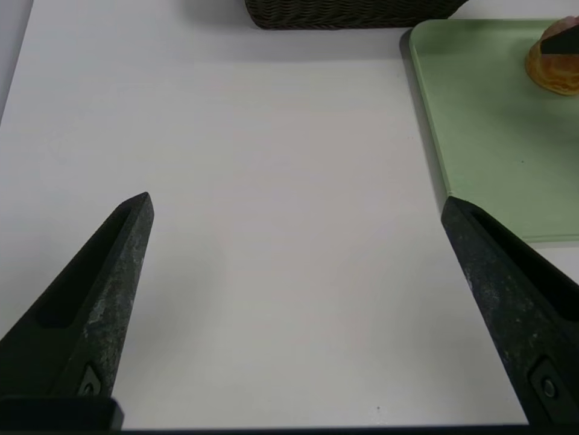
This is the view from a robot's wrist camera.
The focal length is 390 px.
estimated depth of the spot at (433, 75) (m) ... 0.426
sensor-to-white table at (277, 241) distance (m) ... 0.337
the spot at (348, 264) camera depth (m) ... 0.332
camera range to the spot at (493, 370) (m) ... 0.305
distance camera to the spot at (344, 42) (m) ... 0.442
